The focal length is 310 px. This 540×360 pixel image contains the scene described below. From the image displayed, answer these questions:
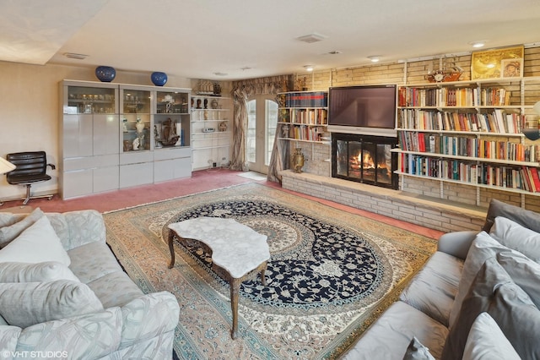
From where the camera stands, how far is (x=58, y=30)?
2.96 meters

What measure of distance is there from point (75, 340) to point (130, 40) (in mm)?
3616

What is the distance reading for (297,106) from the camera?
6.43 meters

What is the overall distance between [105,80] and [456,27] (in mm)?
5732

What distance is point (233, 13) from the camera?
2.77 metres

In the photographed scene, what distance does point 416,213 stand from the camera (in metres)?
4.53

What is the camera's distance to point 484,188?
432 cm

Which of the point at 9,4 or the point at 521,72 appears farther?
the point at 521,72

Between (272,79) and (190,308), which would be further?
(272,79)

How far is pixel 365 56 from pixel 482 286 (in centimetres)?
410

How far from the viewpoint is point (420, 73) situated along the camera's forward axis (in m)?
4.82

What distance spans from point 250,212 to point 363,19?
3051 mm

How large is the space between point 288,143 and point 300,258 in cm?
407

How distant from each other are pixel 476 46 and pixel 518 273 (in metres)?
3.56

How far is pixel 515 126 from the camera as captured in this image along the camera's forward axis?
3842mm

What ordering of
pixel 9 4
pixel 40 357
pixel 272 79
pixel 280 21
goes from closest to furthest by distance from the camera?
pixel 40 357 → pixel 9 4 → pixel 280 21 → pixel 272 79

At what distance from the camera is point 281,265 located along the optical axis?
3199 millimetres

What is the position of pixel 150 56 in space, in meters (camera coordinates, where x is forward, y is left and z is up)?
(4.79, 1.86, 1.92)

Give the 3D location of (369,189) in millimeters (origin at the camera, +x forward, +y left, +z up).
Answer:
(5180, -1669, -163)

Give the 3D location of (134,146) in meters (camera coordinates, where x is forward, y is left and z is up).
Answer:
(6.62, 2.92, 0.72)

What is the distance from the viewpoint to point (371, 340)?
5.08 feet

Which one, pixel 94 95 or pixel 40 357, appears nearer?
pixel 40 357

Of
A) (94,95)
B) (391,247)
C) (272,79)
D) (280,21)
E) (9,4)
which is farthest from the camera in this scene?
(272,79)
